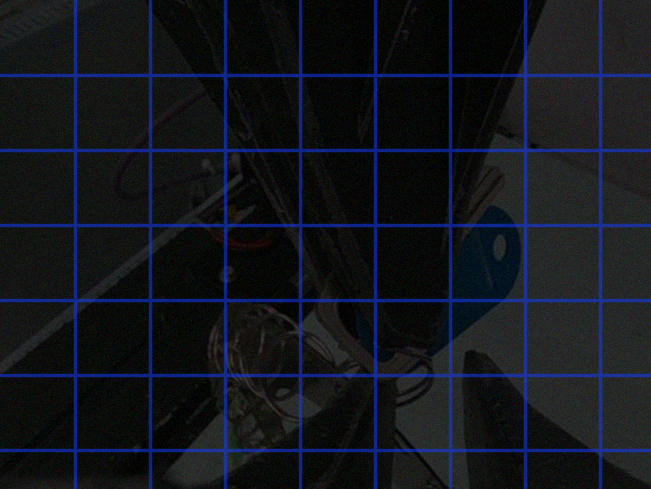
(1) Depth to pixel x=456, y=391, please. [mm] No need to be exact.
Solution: About 489 mm.
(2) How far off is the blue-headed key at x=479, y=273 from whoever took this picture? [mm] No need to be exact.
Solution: About 132 mm.
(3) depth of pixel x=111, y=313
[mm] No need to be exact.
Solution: About 539 mm.
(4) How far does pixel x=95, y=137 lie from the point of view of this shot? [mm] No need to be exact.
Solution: About 691 mm.
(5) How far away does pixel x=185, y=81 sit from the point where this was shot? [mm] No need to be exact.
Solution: About 759 mm.
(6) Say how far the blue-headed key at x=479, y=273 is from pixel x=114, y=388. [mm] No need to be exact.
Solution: About 416 mm.
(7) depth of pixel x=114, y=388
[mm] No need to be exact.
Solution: About 494 mm.
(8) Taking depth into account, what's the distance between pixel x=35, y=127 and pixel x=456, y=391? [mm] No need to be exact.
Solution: About 488 mm.
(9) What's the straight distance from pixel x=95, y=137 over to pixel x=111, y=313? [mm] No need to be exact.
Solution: About 225 mm.
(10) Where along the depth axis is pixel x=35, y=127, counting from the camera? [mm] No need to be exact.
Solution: About 702 mm.
